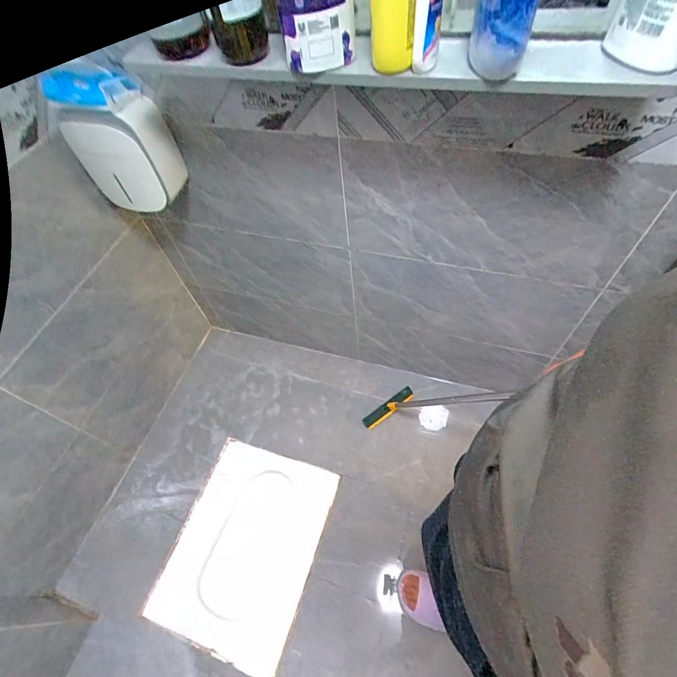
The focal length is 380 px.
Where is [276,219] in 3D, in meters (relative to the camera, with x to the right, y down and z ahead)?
(-0.171, -0.330, 1.064)

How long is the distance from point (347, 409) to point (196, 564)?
0.707 meters

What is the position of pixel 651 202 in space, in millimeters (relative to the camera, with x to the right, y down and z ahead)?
(551, -239, 677)

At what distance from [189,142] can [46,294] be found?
555 mm

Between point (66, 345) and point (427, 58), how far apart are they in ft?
3.819

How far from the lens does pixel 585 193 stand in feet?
2.297

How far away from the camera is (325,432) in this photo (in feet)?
4.629

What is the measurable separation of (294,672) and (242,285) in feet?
3.863

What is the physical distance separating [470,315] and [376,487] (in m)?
0.642

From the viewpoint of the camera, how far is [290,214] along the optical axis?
1051 mm

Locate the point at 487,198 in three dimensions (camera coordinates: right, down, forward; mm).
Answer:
(305, -285, 787)

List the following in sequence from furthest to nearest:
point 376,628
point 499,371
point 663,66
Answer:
1. point 499,371
2. point 376,628
3. point 663,66

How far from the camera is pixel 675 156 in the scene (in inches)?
23.73

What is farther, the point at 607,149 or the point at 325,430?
the point at 325,430

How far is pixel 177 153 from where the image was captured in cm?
96.0

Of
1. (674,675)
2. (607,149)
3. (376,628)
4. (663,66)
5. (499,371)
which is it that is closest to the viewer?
(674,675)

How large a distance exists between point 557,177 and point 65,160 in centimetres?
107.6

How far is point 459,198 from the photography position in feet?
2.681

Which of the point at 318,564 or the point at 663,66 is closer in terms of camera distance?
the point at 663,66

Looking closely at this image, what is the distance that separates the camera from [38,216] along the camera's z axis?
947 millimetres

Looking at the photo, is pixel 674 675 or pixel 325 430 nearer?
pixel 674 675

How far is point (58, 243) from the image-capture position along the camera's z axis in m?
1.010

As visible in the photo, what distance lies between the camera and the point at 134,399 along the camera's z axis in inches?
54.87
